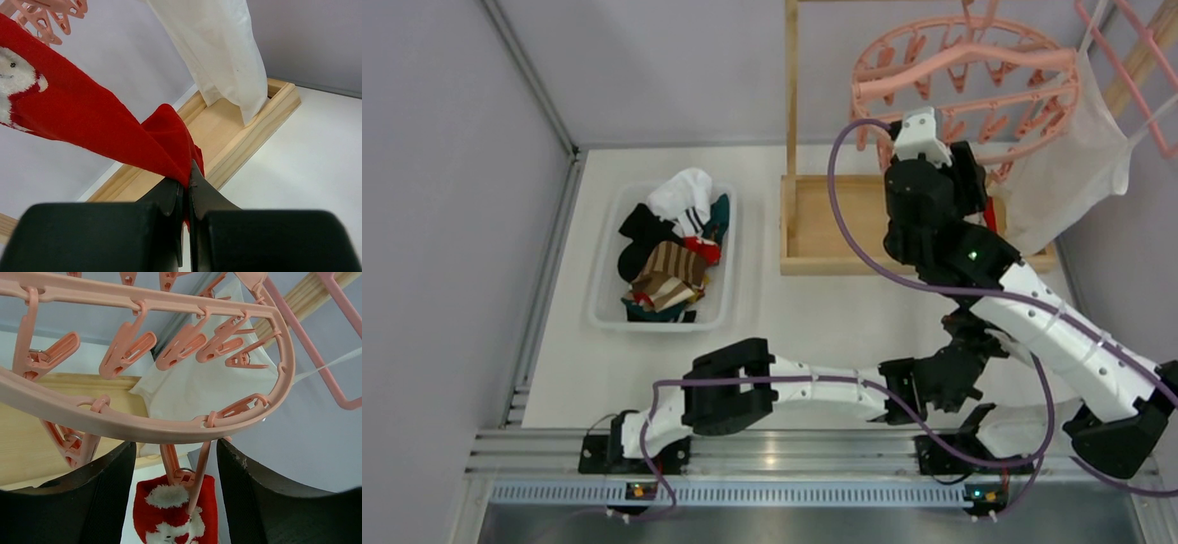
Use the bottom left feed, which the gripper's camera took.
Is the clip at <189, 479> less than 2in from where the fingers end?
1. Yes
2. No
1
